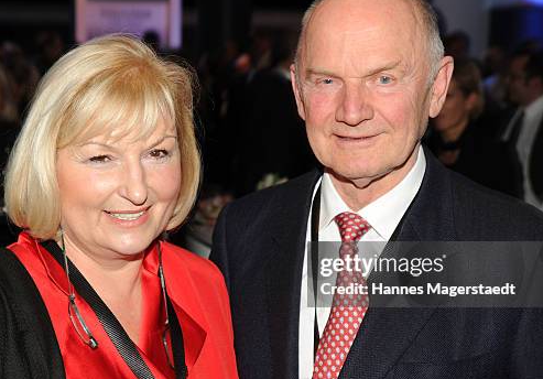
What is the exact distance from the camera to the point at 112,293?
2.03 metres

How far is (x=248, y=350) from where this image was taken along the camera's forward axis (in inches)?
82.5

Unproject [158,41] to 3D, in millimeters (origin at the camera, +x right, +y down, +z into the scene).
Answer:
(-1288, -1682, 10066)

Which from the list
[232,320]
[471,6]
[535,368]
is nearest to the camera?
[535,368]

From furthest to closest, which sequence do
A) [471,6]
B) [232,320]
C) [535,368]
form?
[471,6] → [232,320] → [535,368]

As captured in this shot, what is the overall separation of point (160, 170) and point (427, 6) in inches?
27.7

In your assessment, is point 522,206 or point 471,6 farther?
point 471,6

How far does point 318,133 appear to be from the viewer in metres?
1.99

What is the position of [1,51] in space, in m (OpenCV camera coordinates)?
(-2.78, -1.42, 9.08)

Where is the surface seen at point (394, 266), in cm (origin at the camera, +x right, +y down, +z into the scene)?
(27, 17, 197)

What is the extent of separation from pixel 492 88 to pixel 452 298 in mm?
6305

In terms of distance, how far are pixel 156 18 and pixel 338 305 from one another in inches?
347

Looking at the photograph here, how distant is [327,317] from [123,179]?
0.54 m

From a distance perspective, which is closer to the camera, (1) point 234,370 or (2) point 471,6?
(1) point 234,370

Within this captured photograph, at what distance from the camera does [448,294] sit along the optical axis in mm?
1934

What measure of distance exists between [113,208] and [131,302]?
0.88 ft

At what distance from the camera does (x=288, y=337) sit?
1.97 metres

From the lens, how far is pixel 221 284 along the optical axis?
2.23 metres

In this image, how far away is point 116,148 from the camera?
1886 mm

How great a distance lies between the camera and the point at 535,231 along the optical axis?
1906 mm

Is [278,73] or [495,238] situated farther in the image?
[278,73]

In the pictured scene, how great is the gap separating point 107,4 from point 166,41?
828mm

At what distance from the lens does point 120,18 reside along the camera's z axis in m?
10.1
